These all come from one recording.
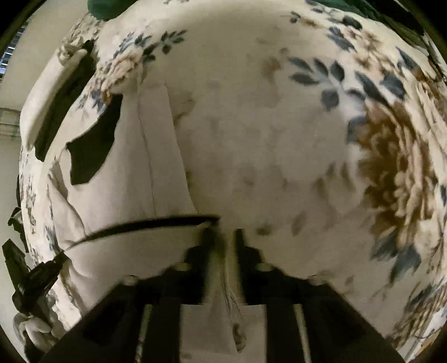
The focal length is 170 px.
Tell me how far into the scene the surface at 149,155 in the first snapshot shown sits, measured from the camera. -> Around 104 millimeters.
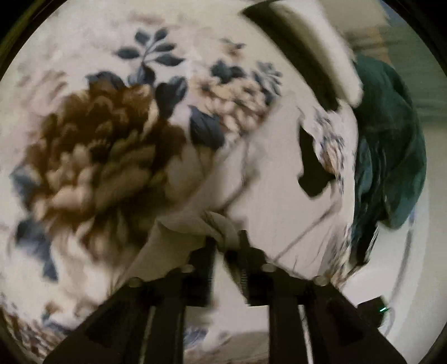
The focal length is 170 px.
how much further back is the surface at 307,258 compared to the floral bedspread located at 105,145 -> Around 195 millimeters.
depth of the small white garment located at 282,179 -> Around 226 millimeters.
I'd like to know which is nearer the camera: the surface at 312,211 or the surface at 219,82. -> The surface at 219,82.
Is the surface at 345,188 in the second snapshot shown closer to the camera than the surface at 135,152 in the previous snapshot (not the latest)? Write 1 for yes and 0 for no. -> 0
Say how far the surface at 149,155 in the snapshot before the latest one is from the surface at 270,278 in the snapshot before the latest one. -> Around 99 millimeters.
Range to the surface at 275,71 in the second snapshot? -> Around 211 millimeters.
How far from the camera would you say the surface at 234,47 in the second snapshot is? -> Around 164 millimeters.
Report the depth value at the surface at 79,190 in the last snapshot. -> Around 93 millimeters.
